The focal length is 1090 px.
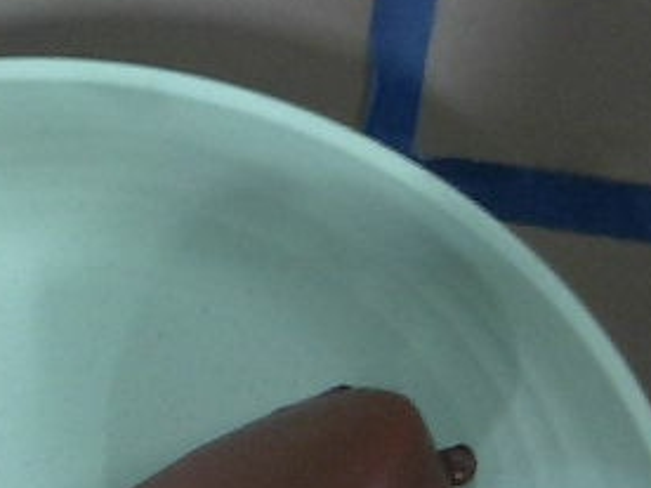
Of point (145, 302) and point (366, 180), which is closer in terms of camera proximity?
point (366, 180)

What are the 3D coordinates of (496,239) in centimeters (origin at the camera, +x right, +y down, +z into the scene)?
(2.4, -0.1, 15.6)

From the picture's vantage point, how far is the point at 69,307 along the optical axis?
7.11 inches

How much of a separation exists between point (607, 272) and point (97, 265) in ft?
0.278

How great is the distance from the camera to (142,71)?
14.5cm

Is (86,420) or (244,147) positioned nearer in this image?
(244,147)

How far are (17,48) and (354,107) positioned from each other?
55 millimetres

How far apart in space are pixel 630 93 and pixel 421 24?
0.035 metres

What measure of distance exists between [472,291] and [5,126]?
7.4 cm

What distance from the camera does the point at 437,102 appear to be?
177 mm

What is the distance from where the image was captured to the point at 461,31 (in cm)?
17.3

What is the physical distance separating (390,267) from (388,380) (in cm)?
2.4

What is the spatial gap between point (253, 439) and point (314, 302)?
24 millimetres

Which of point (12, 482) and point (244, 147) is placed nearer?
point (244, 147)

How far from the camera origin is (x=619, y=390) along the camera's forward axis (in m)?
0.165

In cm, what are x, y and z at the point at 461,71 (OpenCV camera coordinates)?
(2.2, -2.8, 17.6)

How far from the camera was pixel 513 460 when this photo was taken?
18.6 cm

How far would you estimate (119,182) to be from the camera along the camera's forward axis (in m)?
0.170

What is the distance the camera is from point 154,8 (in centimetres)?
17.0

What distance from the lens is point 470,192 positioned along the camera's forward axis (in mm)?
182

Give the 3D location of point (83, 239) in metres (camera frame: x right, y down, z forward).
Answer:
(-0.039, -0.001, 0.176)
